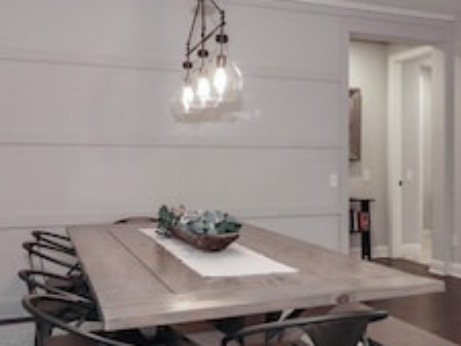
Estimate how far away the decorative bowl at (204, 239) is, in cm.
296.5
